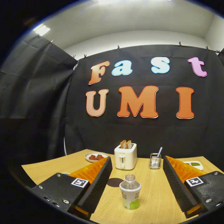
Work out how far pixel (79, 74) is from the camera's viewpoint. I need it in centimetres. Roughly 126.6 cm from the viewpoint.
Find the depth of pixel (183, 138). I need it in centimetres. 62.1 cm.
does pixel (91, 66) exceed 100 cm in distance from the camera Yes
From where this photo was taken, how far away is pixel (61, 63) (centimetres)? 113.0 cm from the camera.
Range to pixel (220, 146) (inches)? Maybe 17.1 in.
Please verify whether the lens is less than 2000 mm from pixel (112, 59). Yes
